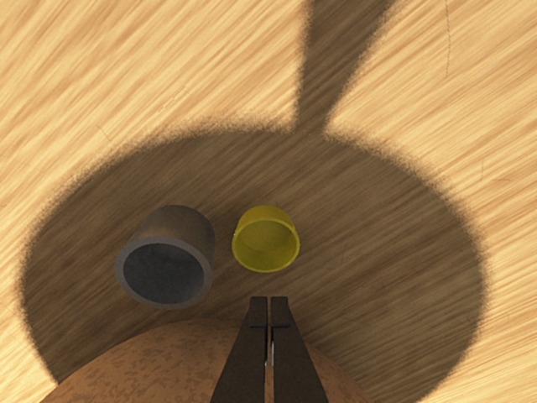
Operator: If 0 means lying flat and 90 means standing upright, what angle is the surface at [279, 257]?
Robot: 82 degrees
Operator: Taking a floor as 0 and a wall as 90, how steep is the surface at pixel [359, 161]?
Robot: 0 degrees
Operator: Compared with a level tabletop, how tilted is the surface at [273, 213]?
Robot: 83 degrees
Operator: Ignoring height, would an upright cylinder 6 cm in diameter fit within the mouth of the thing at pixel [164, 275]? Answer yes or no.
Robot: no
